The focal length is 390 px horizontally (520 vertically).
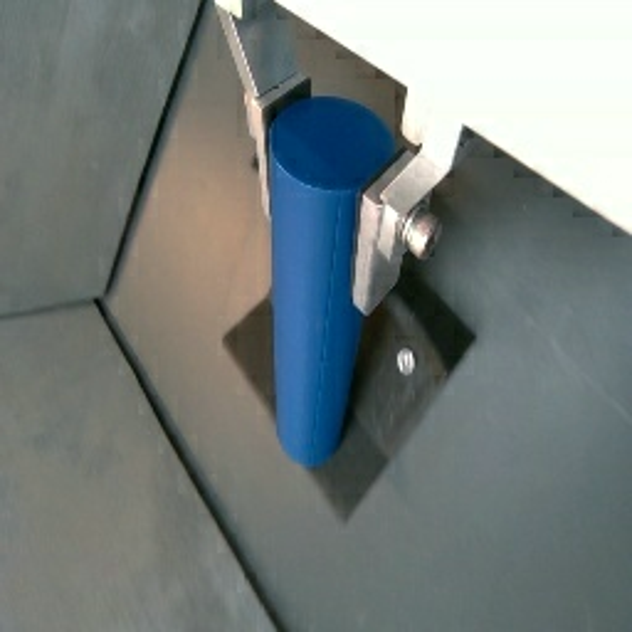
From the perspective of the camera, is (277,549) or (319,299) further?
(277,549)

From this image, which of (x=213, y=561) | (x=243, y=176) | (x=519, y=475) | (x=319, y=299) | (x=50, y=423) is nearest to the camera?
(x=319, y=299)

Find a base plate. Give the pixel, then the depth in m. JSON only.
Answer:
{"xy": [415, 374], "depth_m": 0.226}

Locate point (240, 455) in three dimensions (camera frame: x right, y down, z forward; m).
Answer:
(-0.055, 0.085, 0.313)

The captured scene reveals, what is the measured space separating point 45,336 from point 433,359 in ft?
1.27

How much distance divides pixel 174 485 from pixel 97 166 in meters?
0.22

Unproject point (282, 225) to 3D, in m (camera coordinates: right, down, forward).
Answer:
(-0.009, -0.024, 0.134)

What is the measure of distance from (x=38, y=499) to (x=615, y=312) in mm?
422

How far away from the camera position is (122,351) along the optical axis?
38.0 centimetres

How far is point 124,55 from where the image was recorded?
0.981 feet

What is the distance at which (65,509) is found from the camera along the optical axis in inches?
12.78

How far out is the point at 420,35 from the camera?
71 millimetres

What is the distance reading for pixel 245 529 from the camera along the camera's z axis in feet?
1.04

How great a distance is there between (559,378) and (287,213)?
15.8cm

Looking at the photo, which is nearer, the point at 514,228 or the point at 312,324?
the point at 312,324

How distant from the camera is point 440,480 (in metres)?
0.23

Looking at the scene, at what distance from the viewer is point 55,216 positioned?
0.35m

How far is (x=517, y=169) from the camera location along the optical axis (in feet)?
0.65
